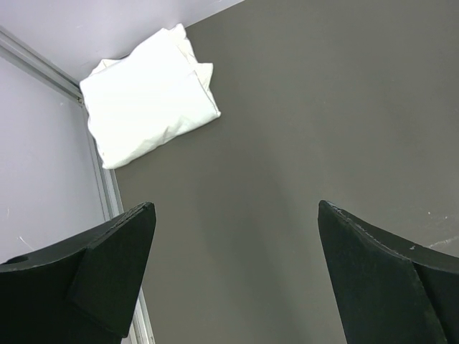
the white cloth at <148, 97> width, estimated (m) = 0.247
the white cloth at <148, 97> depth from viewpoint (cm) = 49.5
